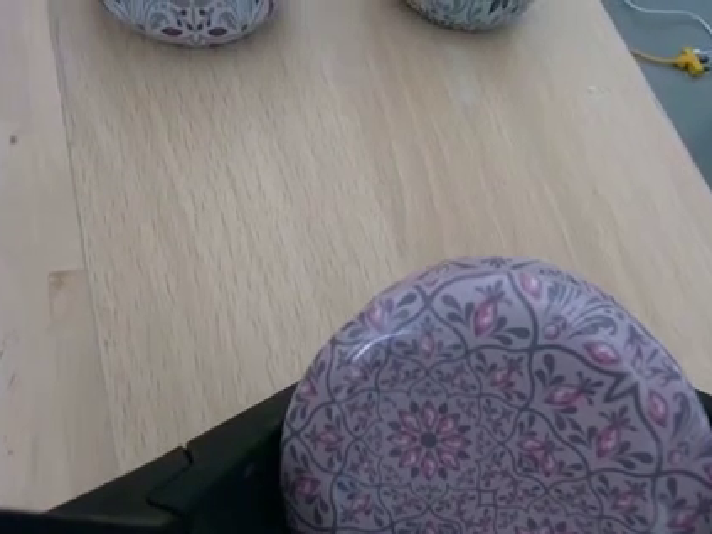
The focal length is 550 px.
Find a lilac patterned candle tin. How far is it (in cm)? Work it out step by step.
Pixel: (502, 477)
Endpoints: (285, 432), (711, 432)
Size in the image = 711 - 285 = 426 px
Actual size ≈ 5.9 cm
Distance = focal length × actual size / size in the image = 550 × 5.9 / 426 = 7.6 cm
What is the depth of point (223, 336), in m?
0.12
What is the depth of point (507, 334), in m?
0.07
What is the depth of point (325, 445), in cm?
7.6
